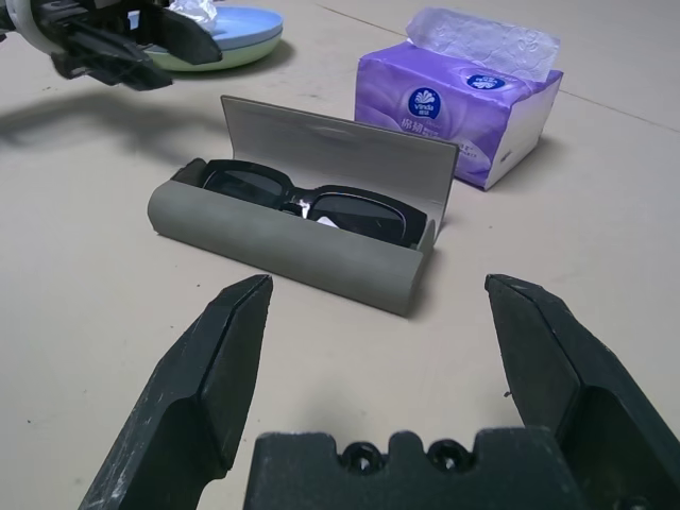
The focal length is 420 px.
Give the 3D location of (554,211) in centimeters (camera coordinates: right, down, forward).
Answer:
(14.4, -3.0, 27.5)

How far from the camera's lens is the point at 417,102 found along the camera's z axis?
288 millimetres

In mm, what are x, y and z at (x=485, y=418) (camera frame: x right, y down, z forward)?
(60, 64, 167)

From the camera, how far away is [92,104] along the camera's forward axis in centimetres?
37.6

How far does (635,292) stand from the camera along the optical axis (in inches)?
8.75

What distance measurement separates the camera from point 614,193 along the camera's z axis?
29.4cm

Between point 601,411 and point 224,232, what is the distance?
0.186 m

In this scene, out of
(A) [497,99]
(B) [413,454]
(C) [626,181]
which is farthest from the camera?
(C) [626,181]

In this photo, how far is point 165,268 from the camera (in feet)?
0.730

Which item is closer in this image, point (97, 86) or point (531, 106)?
point (531, 106)

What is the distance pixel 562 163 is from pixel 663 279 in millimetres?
128

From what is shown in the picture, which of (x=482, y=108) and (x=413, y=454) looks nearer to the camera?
(x=413, y=454)

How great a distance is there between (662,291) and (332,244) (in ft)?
0.589

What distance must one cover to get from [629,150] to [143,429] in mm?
408

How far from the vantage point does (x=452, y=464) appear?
0.063 meters

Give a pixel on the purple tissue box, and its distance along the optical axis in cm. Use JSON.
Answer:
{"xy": [452, 95], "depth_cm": 26.9}

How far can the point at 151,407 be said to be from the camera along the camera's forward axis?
0.074 metres

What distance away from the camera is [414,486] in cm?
5.6
